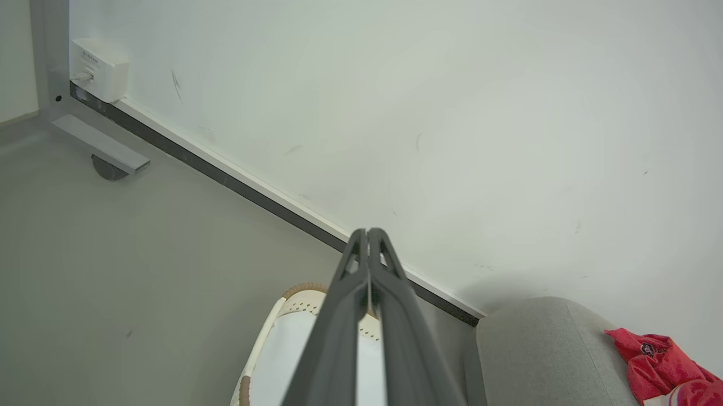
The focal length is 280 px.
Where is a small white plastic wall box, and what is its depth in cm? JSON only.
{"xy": [99, 71], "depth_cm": 50.2}
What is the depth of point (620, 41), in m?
0.410
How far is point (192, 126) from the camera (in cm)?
59.7
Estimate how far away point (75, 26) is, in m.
0.497
